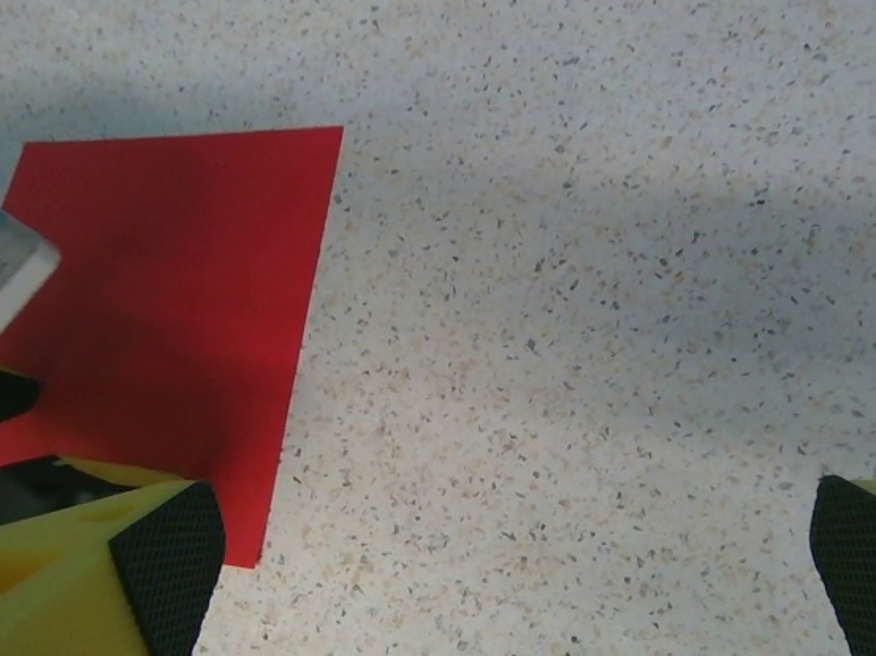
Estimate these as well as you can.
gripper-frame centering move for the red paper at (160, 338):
left by 16 centimeters; down by 7 centimeters
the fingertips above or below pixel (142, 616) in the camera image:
above
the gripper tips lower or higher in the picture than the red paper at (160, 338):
lower
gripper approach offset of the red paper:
16 centimeters
